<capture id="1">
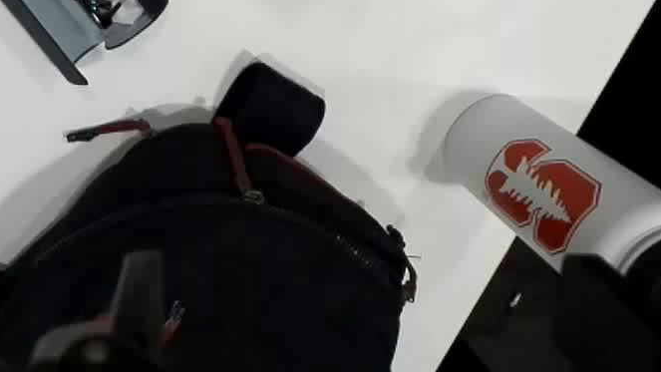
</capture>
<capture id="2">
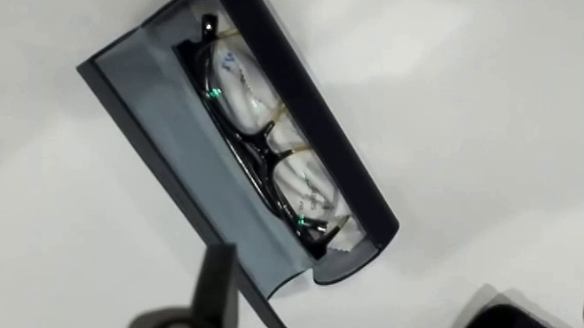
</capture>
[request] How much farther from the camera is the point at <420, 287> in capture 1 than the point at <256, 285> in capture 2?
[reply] 39.6 cm.
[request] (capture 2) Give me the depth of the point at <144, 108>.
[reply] Roughly 33.7 cm.
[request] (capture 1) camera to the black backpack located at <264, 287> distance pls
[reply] Roughly 43.9 cm.
